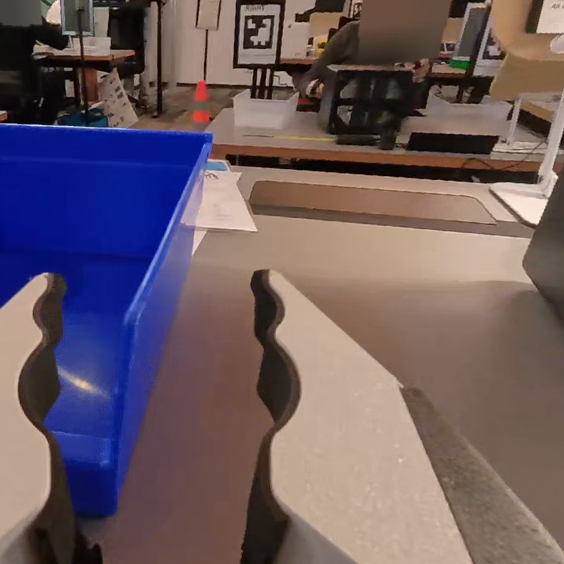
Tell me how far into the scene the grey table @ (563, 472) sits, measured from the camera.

267 millimeters

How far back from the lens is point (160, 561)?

181 millimeters

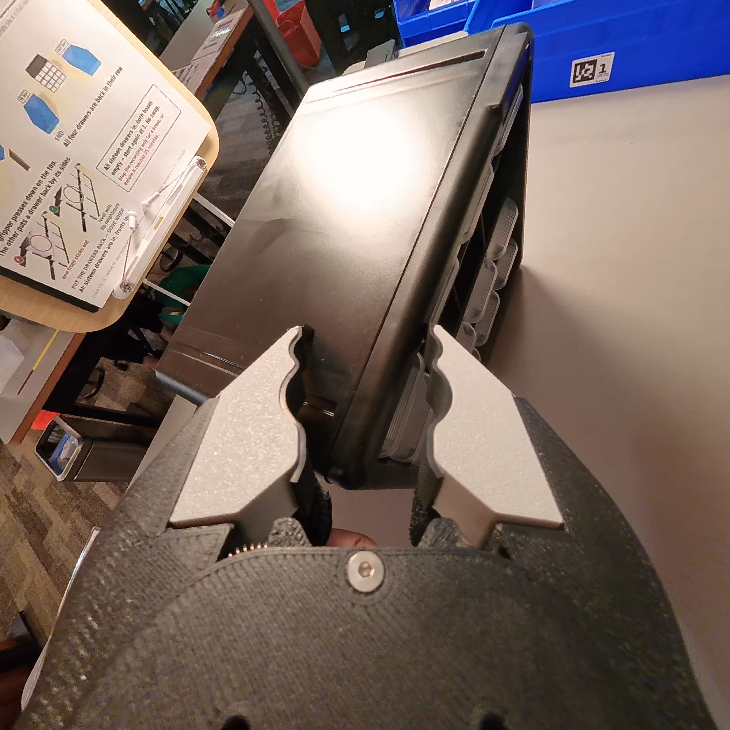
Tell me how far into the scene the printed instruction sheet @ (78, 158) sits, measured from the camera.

333 millimeters

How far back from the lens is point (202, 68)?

1427 millimeters

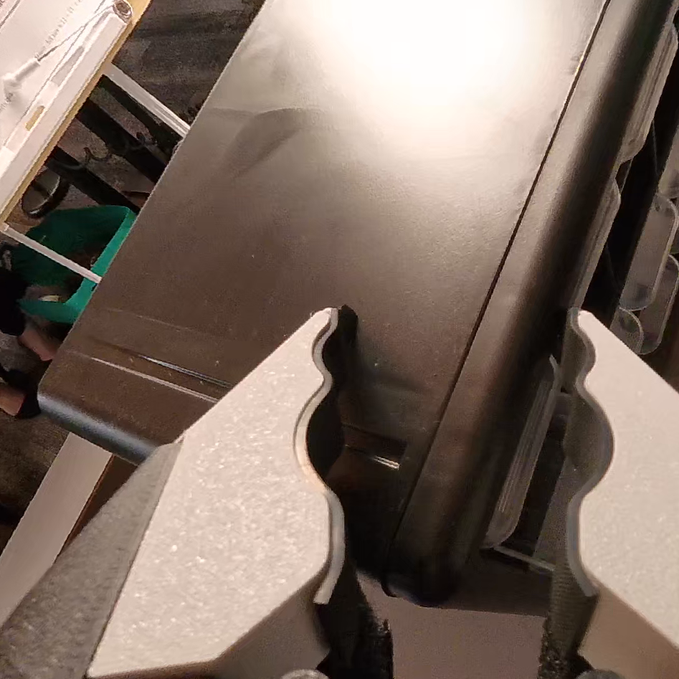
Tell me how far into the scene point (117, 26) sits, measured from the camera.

461 millimeters

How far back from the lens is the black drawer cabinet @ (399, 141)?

177 millimeters

